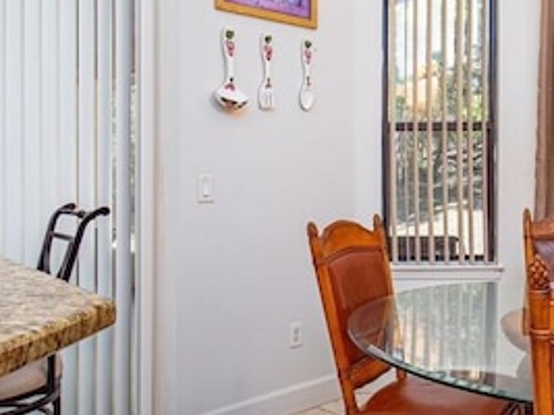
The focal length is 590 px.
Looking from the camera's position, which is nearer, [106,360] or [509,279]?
[106,360]

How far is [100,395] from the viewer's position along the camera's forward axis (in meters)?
2.60

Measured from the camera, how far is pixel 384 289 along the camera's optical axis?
7.04 feet

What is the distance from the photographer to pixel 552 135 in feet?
9.62

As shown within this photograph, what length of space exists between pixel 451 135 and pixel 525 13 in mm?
803

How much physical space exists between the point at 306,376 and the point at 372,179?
105cm

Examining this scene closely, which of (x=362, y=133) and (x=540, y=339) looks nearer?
(x=540, y=339)

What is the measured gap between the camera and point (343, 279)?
1913mm

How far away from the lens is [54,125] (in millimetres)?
2540

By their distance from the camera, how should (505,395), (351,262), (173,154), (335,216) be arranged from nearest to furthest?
(505,395) → (351,262) → (173,154) → (335,216)

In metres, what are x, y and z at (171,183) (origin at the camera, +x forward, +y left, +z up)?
(2.51, 0.41, 0.11)

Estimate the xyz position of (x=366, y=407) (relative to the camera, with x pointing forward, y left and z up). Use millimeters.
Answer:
(1890, -289, -609)

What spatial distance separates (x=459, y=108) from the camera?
10.4ft

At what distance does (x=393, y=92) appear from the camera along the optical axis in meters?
3.19

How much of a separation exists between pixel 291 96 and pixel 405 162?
2.65 feet

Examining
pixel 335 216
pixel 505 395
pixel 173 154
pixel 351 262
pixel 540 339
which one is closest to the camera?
pixel 540 339

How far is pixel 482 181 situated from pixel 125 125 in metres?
1.90

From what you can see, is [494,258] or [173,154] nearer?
[173,154]

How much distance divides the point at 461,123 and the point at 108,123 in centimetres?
182

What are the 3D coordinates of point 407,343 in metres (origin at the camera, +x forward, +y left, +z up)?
(1.63, -0.36, -0.36)

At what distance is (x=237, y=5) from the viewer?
102 inches

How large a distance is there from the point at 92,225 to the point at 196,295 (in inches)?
19.8

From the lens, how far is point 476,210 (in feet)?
10.6
